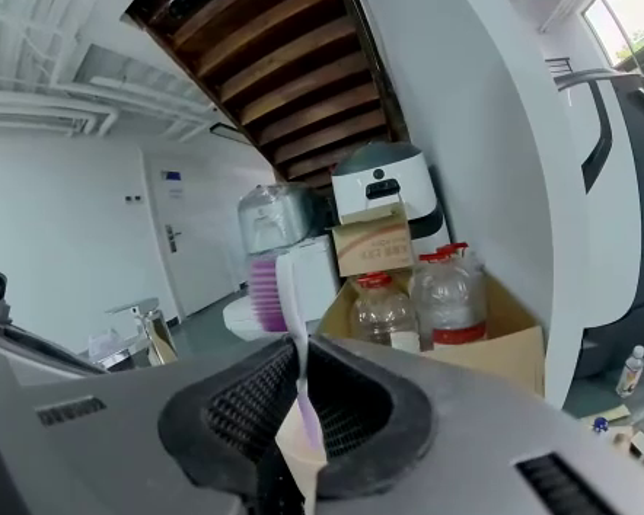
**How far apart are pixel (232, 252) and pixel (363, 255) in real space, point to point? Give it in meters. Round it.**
about 2.8m

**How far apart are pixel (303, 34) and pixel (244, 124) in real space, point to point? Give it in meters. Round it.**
about 0.9m

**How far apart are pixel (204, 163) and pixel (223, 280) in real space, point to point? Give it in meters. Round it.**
about 1.8m

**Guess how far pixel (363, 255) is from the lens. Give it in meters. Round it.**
about 0.9m

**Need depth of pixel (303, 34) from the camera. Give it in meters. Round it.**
about 1.1m

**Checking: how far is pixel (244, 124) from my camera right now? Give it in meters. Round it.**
about 1.7m

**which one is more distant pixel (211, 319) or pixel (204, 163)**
pixel (204, 163)

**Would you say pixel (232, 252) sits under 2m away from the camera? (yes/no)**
no

